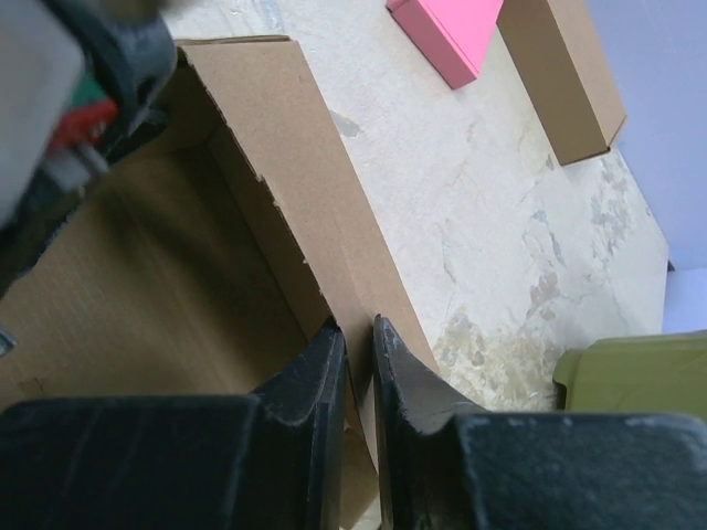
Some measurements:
Measured from the camera, the box near (298, 177) is 13 cm away.
Taking pixel (292, 305) as the reference, pixel (418, 113) is farther away by 10 cm.
The depth of pixel (64, 352) is 16 cm.
The distance between the lens and pixel (491, 81) is 40 cm.
